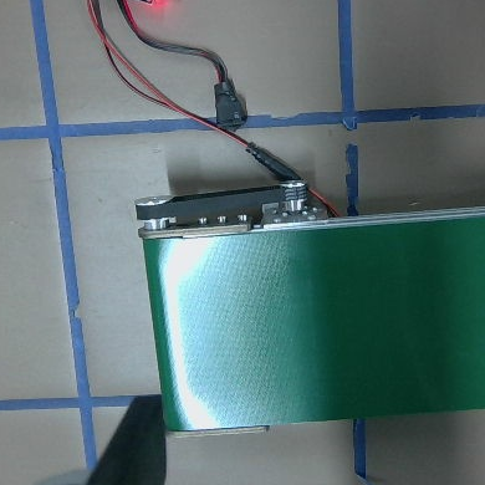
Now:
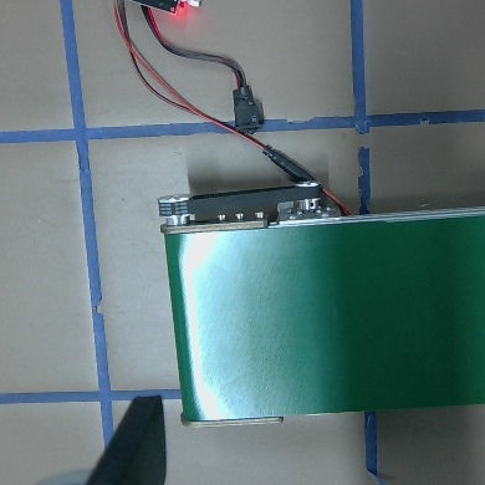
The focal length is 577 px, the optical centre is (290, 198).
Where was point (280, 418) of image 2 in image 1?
[266, 427]
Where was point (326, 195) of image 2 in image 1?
[312, 195]
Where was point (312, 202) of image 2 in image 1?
[298, 202]
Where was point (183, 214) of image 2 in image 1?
[162, 218]
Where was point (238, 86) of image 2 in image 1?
[219, 80]
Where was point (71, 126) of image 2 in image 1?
[43, 123]
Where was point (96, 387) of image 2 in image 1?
[75, 393]
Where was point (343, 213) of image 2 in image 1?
[331, 213]
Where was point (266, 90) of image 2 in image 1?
[249, 84]
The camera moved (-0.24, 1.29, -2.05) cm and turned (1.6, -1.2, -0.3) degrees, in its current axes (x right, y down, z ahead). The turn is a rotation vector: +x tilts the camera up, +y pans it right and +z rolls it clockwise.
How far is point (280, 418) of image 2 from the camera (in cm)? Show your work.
Same point in image 1: (266, 427)
Lens distortion: small
Without the rotation = (266, 427) rotated by (-1.6, 1.2, 0.3) degrees = (277, 446)
Shift in y = 446 - 418 = 28 px
Pixels from centre = 446 - 198 = 248 px
Depth = (focal length * move down - pixels from centre * move ahead) / shift = (577 * 1.29 - 248 * (-2.05)) / 28 = (744.33 - (-508.4)) / 28 = 1252.73 / 28 = 44.7 cm
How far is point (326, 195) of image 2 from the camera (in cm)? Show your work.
Same point in image 1: (312, 195)
Lens distortion: small
Without the rotation = (312, 195) rotated by (-1.6, 1.2, 0.3) degrees = (324, 211)
Shift in y = 211 - 195 = 16 px
Pixels from centre = 211 - 198 = 13 px
Depth = (focal length * move down - pixels from centre * move ahead) / shift = (577 * 1.29 - 13 * (-2.05)) / 16 = (744.33 - (-26.65)) / 16 = 770.98 / 16 = 48.2 cm
